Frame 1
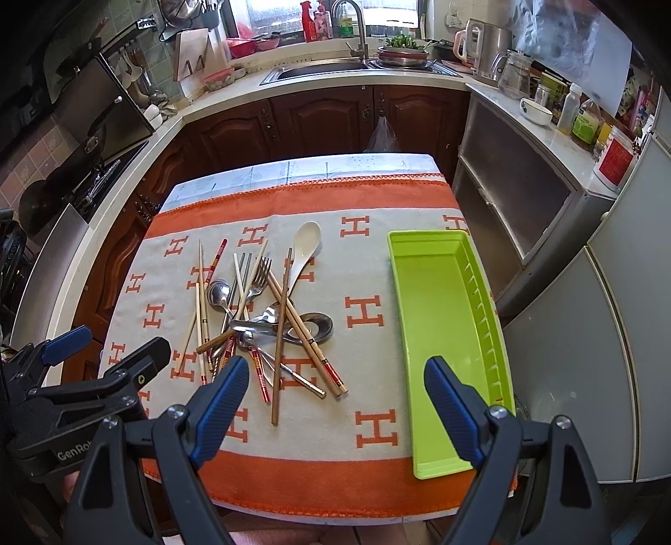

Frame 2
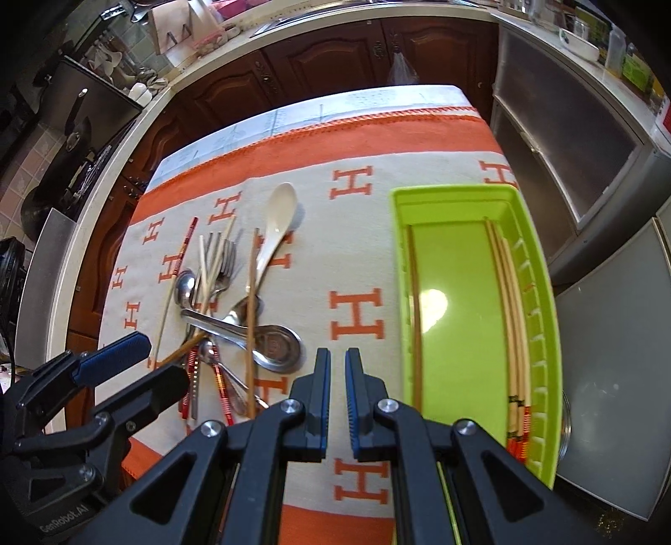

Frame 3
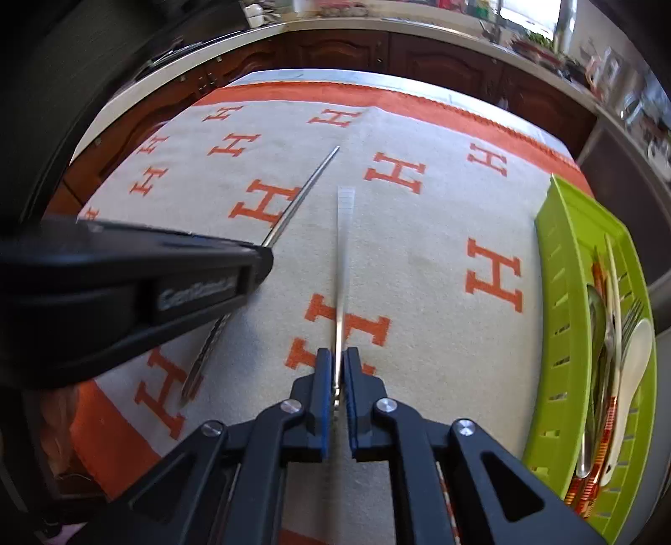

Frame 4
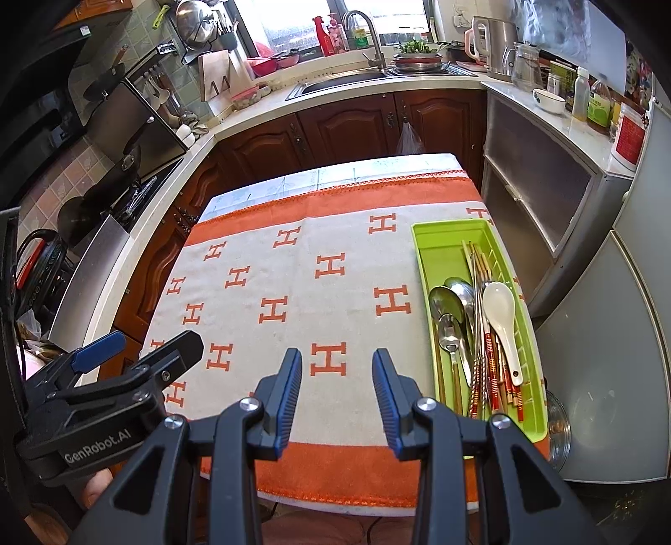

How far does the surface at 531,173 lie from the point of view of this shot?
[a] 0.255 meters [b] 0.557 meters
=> b
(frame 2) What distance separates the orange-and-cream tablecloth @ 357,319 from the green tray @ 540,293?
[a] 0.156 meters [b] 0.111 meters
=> a
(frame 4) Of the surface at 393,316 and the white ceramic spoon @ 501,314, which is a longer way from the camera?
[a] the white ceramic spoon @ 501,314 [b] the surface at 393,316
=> b
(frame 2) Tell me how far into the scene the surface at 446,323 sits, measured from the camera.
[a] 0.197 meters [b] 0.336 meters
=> a
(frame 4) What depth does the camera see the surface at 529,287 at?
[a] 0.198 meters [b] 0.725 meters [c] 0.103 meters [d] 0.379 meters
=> b
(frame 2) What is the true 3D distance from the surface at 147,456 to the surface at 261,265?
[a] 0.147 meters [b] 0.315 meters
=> b
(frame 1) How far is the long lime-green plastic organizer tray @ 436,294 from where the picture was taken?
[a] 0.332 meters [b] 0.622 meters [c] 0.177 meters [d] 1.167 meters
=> a
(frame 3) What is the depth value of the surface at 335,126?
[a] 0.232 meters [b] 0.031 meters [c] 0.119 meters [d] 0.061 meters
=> a
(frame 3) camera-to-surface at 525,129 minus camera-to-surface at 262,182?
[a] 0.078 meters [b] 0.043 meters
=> a
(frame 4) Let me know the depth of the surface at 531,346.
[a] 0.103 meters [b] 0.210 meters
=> b
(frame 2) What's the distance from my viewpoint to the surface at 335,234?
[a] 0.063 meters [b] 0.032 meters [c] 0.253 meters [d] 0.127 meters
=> c
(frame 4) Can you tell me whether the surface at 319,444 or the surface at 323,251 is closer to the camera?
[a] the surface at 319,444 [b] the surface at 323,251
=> a
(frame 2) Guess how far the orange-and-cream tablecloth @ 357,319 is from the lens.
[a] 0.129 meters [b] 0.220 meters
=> b
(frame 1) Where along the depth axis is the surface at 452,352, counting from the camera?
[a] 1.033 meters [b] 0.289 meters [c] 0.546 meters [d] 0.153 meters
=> b
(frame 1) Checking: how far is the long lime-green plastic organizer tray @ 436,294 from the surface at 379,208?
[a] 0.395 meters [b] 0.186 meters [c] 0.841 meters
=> b
